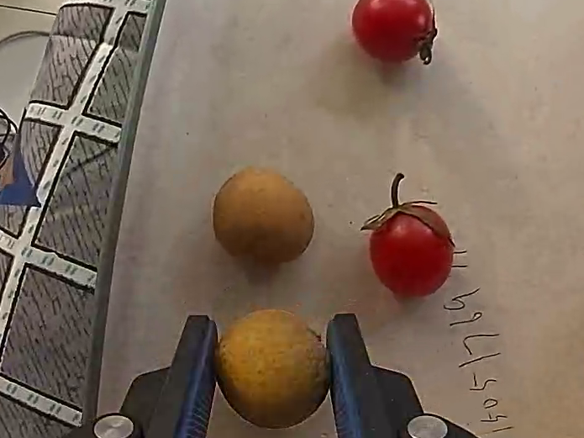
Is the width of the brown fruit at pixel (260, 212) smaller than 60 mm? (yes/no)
yes
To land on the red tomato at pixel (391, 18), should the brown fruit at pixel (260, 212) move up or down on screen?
up
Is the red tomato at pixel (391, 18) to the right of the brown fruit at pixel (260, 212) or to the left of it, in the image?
right
